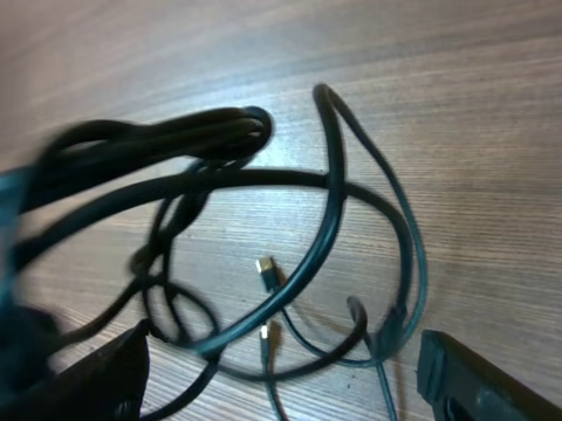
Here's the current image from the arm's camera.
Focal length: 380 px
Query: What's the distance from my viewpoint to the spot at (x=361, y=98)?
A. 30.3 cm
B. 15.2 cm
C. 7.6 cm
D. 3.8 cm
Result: A
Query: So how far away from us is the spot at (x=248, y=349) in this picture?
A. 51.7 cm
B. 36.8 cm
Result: B
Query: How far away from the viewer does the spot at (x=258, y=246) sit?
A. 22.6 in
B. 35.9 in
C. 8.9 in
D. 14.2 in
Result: D
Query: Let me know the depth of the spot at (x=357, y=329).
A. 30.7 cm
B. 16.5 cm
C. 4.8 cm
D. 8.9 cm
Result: A
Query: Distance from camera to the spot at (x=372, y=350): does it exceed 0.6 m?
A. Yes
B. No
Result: B
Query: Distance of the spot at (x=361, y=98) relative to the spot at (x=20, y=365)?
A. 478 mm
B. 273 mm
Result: B
